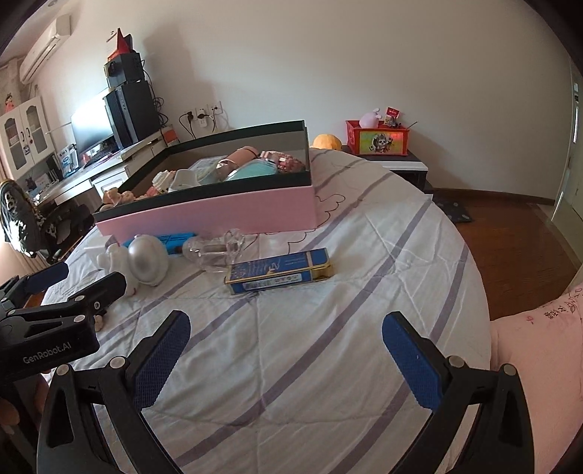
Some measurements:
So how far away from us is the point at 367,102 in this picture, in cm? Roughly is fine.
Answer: 115 centimetres.
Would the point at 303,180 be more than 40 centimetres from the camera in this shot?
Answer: No.
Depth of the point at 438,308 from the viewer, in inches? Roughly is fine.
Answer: 5 inches.
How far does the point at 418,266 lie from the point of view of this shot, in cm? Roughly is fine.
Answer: 16 centimetres.
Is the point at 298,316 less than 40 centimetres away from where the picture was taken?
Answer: Yes.
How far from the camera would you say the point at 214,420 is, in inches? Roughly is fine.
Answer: 4 inches.
